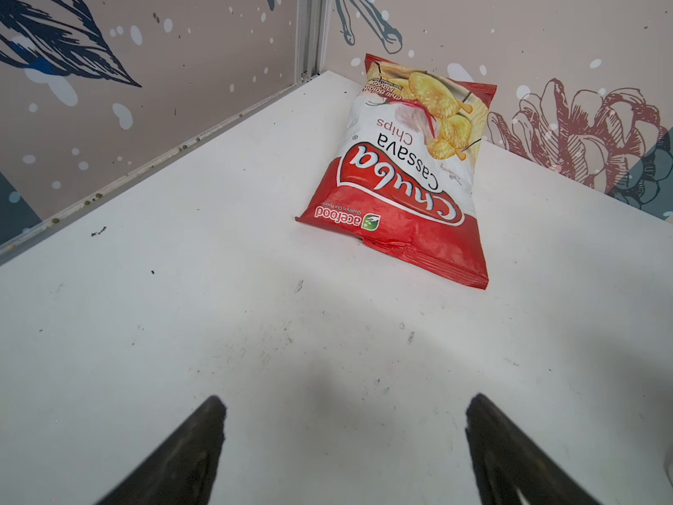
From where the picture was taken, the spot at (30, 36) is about 9 inches away.
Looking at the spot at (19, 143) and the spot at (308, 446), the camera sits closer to the spot at (308, 446).
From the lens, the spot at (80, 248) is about 9 inches away.
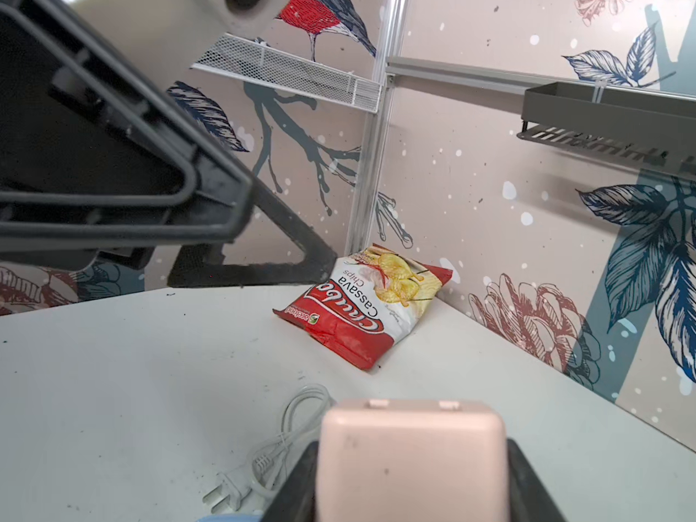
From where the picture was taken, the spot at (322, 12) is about 28 inches away.
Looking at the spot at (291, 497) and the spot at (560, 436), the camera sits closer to the spot at (291, 497).
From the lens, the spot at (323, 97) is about 29 inches away.
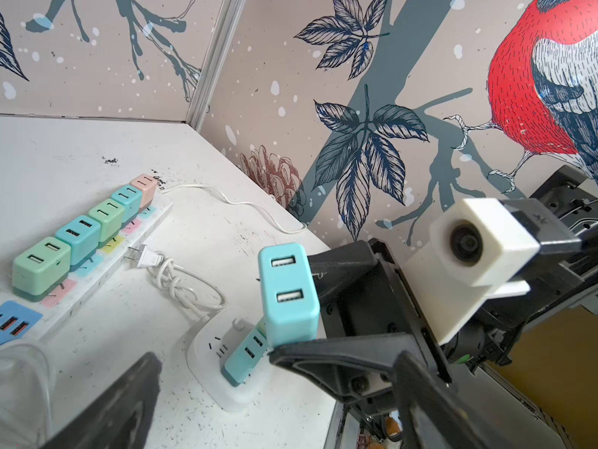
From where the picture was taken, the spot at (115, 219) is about 12 inches away.
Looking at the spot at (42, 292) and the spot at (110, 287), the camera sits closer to the spot at (42, 292).
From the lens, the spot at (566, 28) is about 18 inches away.
